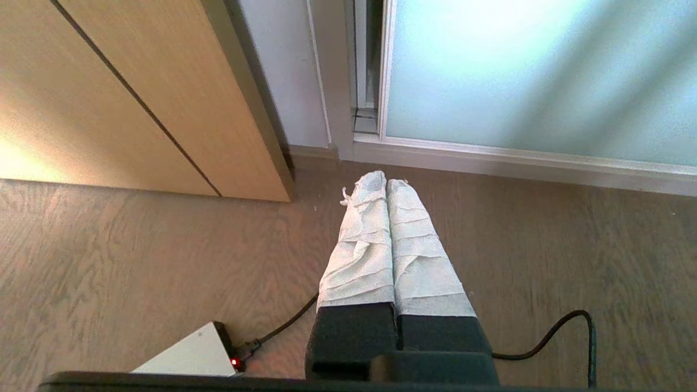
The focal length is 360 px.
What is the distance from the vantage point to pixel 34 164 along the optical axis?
717 millimetres

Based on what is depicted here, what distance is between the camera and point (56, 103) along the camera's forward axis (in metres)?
0.513

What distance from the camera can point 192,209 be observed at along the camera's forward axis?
0.769m

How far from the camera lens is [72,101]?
19.86 inches

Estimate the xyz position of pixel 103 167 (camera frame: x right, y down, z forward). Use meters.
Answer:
(-0.492, -0.067, 0.701)

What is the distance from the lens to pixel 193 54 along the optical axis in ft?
1.320

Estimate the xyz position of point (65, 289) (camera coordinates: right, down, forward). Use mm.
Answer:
(-558, 173, 687)

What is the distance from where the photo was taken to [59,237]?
0.739m

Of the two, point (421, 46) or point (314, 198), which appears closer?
point (421, 46)

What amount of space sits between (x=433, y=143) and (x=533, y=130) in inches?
7.34

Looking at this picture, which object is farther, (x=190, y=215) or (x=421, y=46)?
(x=190, y=215)

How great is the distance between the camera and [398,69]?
0.581 meters

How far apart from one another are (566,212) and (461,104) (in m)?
0.333

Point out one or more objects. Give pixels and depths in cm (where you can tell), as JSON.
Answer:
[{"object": "black cable", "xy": [555, 328]}, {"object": "red light", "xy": [234, 361], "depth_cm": 59.4}, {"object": "light wooden cabinet", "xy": [136, 98], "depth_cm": 48.6}, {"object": "sliding wardrobe door", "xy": [533, 76], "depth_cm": 55.3}, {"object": "wooden floor", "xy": [109, 261], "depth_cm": 71.6}]

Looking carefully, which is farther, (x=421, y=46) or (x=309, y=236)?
(x=309, y=236)

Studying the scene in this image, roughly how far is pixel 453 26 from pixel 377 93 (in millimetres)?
208

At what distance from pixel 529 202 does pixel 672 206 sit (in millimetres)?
299

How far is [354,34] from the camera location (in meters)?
0.563
